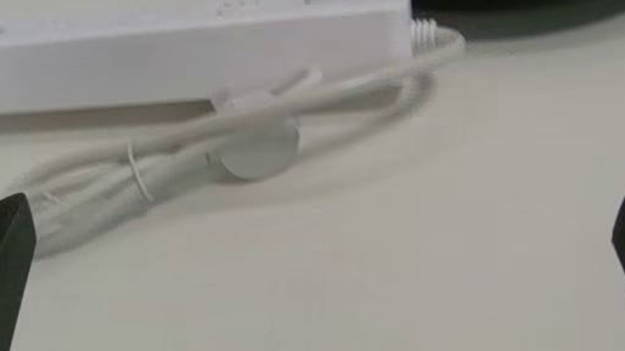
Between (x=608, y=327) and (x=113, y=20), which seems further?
(x=113, y=20)

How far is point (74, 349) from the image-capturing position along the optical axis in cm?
25.1

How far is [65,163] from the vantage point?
304mm

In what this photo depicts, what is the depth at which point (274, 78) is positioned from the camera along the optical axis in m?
0.314

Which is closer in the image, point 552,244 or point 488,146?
point 552,244

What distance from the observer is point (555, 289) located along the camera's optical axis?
242mm

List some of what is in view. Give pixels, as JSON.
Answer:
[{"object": "coiled cable", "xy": [215, 147]}]

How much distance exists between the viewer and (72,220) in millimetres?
285

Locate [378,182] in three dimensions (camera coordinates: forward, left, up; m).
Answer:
(0.290, -0.024, -0.003)

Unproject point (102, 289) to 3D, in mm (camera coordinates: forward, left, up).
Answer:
(270, 74, -40)

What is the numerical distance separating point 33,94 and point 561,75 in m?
0.215

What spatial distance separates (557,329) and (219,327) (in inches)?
4.10

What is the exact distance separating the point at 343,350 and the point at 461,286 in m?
0.044

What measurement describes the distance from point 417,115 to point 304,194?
0.059 m

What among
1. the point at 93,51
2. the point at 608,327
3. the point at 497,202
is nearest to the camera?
the point at 608,327

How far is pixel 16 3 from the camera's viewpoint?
1.446ft

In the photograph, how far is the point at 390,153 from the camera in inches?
11.89

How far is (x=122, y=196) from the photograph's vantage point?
0.288 m
